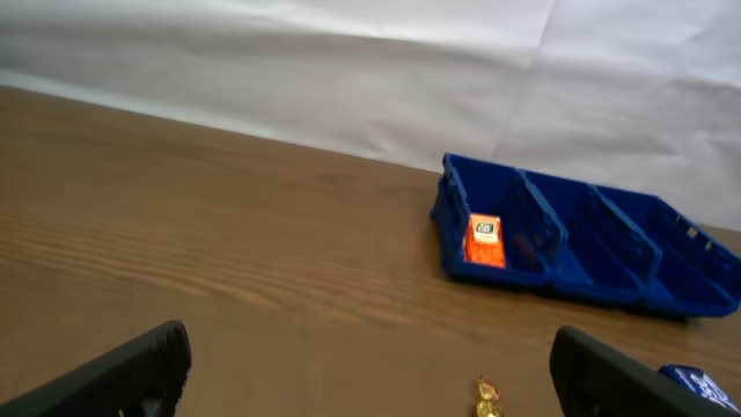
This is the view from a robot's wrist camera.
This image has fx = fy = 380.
[request] You're trying to reach the orange packet near (x=482, y=244). Move left or right?
[reply] right
[request] find the forward offset of the orange packet near (x=482, y=244) from the fingertips along the gripper's pointing direction
[reply] 266 mm
